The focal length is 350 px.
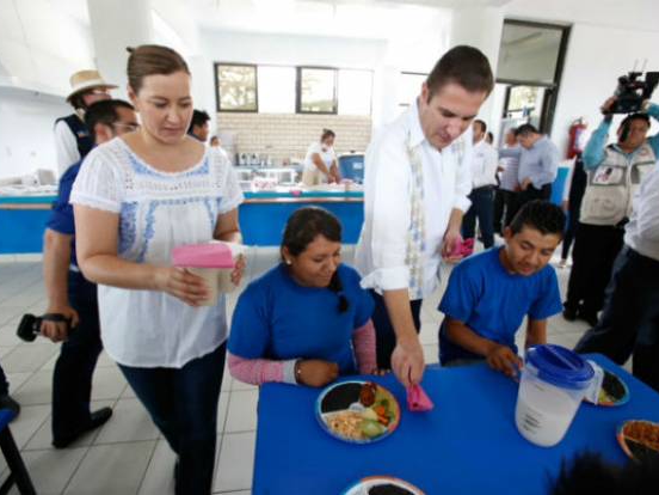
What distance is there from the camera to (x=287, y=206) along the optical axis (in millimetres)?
4074

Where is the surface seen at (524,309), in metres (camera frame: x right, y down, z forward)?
(0.75, 0.24, 1.35)

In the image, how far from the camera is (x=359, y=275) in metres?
1.28

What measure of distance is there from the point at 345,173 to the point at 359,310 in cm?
422

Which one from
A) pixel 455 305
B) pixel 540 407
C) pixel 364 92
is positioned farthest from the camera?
pixel 364 92

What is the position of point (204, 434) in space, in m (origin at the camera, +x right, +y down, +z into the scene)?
(-0.42, 0.63, 1.21)

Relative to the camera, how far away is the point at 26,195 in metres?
3.69

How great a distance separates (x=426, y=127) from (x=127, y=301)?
104cm

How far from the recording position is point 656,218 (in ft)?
5.28

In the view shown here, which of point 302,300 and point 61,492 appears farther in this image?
point 61,492

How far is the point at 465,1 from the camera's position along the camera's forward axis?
4290 mm

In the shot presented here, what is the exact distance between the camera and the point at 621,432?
82cm

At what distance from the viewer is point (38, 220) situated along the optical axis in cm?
382

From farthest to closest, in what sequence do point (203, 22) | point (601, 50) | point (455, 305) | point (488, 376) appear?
1. point (203, 22)
2. point (601, 50)
3. point (455, 305)
4. point (488, 376)

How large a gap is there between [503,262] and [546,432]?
27.2 inches

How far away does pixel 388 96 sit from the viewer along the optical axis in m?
7.83

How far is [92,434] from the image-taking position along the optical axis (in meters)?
1.84

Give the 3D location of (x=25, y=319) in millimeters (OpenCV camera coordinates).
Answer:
(-1039, 247, 1228)

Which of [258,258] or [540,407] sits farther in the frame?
[258,258]

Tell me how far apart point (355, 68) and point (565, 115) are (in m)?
4.48

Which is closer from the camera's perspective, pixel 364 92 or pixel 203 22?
pixel 203 22

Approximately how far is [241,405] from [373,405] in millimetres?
1430

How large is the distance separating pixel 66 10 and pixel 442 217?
6.66 m
